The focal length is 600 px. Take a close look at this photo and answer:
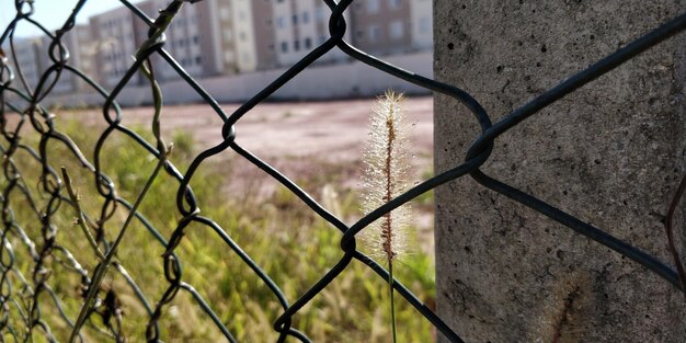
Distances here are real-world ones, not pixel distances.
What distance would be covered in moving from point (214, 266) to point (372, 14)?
38.3 metres

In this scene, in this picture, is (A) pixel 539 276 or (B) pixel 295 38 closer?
(A) pixel 539 276

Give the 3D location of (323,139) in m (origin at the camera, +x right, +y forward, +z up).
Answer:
(-0.33, 10.48, 0.55)

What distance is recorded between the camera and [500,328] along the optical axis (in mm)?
672

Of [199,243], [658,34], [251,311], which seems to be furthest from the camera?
[199,243]

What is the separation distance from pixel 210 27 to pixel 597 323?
164ft

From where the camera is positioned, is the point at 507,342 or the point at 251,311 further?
the point at 251,311

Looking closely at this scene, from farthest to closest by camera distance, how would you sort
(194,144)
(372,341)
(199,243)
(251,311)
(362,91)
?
(362,91) → (194,144) → (199,243) → (251,311) → (372,341)

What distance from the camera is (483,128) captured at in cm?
50

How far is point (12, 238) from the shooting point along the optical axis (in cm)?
314

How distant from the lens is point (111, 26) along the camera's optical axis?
46.3 metres

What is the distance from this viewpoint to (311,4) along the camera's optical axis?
42344mm

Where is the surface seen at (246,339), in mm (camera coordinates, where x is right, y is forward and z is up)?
(-331, 2051, -572)

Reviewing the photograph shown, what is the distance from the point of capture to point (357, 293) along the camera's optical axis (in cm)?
253

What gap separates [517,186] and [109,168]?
4461 millimetres

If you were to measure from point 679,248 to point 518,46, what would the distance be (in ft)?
0.77

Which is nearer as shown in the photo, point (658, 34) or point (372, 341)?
point (658, 34)

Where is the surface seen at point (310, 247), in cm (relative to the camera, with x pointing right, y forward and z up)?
(-16, 294, -37)

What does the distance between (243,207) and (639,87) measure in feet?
10.5

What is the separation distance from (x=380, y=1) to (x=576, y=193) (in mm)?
39749

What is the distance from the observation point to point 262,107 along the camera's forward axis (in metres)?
23.3

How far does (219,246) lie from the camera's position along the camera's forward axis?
2.81 meters

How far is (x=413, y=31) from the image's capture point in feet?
122
